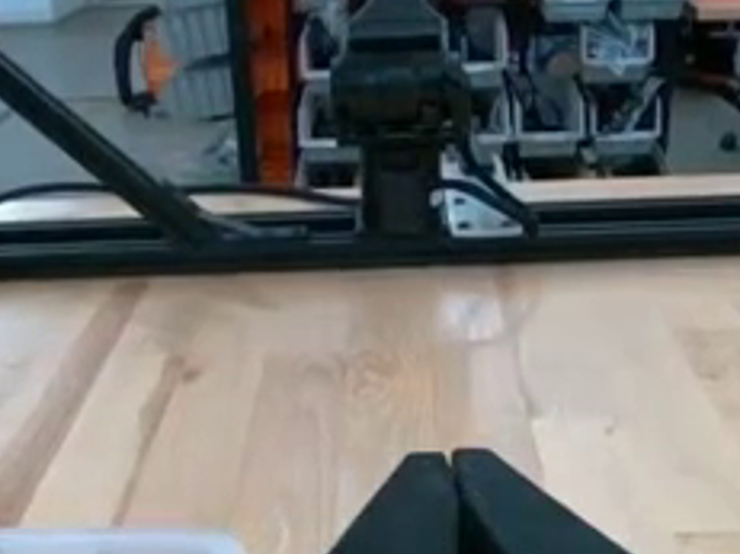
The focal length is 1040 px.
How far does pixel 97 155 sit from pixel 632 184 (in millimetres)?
404

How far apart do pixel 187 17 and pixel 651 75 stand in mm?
1141

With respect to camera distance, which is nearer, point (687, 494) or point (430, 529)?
point (430, 529)

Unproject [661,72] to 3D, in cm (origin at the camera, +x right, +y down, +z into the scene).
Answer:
(60.8, -42.6, 220.1)

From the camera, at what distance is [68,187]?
2.812 feet

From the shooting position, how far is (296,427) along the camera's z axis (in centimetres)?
51.9

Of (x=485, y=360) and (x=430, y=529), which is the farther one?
(x=485, y=360)

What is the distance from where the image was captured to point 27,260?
2.346 feet

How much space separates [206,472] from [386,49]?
31.8 centimetres

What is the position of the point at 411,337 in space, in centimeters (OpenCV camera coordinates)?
(2.4, 3.6, 60.7)

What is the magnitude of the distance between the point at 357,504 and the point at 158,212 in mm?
323

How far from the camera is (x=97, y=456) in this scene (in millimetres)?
501

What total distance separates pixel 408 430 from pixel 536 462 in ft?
0.220

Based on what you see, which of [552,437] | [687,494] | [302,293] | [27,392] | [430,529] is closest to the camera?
[430,529]

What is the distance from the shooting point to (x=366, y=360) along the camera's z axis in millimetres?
583

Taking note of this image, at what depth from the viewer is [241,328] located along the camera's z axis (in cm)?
62.7

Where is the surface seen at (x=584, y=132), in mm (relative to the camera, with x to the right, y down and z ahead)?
(455, -304, 2233)

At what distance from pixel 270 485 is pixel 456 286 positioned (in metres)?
0.244

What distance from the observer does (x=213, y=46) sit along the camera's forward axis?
8.519ft

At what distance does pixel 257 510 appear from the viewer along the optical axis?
0.452m

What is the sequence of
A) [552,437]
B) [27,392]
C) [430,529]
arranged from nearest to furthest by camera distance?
[430,529], [552,437], [27,392]

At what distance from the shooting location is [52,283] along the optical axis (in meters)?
0.714
